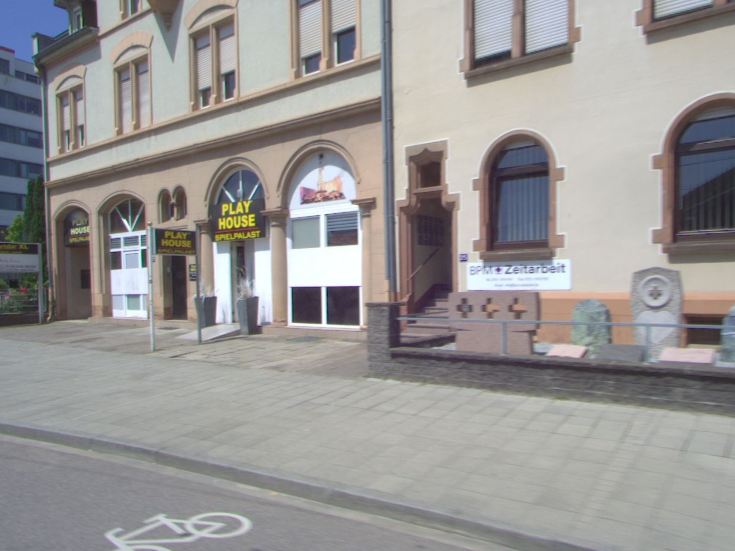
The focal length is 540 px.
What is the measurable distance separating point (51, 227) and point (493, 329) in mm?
19174

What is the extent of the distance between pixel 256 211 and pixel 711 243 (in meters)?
10.2

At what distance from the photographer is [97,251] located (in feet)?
62.5

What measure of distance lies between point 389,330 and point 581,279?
3.56m

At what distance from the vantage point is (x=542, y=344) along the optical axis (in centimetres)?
909

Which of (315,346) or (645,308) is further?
(315,346)

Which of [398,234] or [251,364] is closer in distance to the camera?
[251,364]

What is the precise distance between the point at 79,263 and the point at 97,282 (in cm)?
299

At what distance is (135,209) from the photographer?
60.1ft

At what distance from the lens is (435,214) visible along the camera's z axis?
1198 cm

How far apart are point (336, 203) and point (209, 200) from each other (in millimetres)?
4488

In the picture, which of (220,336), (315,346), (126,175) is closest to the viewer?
(315,346)

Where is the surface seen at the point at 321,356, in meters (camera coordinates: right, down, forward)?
(-0.84, 1.44, 9.99)

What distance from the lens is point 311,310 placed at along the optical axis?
512 inches

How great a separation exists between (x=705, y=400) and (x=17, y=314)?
21879 mm

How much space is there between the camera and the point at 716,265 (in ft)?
24.7

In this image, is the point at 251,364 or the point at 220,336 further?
the point at 220,336

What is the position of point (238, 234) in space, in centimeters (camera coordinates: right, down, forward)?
(-333, -103, 1440)

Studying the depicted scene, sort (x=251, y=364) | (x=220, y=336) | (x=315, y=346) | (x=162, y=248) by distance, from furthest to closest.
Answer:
(x=220, y=336) → (x=162, y=248) → (x=315, y=346) → (x=251, y=364)

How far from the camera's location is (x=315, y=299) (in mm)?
12983

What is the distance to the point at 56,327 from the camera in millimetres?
18003

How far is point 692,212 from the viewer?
11522 millimetres

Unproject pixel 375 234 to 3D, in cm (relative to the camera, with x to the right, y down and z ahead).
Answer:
(18, -84, 1148)
